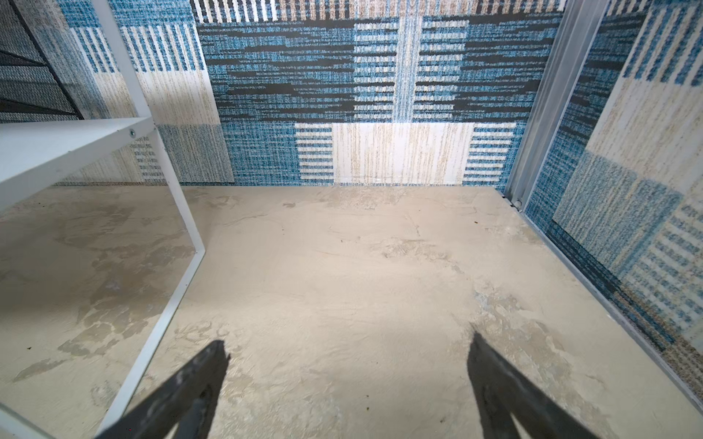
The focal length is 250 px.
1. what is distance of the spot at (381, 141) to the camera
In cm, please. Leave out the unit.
47
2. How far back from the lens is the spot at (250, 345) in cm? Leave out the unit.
23
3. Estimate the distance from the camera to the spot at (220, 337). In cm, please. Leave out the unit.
24
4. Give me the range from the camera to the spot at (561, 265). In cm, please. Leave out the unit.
30
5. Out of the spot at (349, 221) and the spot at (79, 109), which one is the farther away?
spot at (79, 109)
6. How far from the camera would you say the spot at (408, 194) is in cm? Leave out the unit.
45
